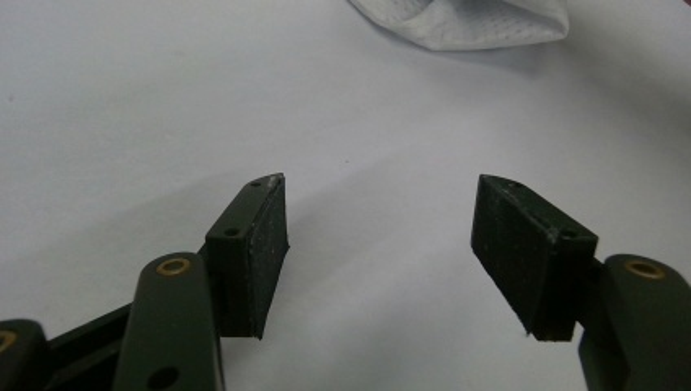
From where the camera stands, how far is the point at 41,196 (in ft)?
0.356

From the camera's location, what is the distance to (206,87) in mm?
141

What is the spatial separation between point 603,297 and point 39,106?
16.8 centimetres

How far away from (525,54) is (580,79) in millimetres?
44

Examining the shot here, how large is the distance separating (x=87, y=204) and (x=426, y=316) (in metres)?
0.121

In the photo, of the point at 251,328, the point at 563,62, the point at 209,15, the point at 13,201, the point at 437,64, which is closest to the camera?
the point at 251,328

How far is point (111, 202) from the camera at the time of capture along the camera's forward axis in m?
0.114

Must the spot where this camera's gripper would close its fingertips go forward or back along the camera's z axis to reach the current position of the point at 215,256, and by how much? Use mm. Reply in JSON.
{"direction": "back", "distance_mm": 42}

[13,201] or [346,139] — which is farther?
[346,139]

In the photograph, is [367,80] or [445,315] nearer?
[445,315]

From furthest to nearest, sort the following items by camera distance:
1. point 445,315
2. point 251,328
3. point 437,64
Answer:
point 437,64 → point 445,315 → point 251,328

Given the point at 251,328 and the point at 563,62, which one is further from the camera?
the point at 563,62

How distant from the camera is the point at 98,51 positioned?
13.3 cm

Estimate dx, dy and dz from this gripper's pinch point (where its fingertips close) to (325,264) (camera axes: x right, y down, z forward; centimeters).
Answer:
(-1.7, 2.3, 1.6)

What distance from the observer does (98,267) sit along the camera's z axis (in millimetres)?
106

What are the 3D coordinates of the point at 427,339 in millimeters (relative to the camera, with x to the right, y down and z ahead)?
(30, 52, 128)

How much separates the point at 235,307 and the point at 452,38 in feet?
0.607

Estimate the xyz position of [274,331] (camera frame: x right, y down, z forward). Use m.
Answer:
(-0.023, 0.044, 0.114)

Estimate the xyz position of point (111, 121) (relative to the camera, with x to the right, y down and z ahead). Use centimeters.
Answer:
(-8.3, -2.6, 12.4)

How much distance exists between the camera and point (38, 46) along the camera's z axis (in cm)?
12.7

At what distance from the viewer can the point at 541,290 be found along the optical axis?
0.072 meters

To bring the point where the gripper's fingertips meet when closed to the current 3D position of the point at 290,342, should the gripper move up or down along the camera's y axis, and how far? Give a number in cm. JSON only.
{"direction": "down", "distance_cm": 4.6}

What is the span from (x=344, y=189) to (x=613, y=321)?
0.097 meters

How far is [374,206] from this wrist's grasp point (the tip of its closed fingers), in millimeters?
31

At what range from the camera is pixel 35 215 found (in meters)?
0.106

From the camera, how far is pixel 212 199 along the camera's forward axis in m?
0.124

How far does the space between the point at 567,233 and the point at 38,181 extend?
0.146 m
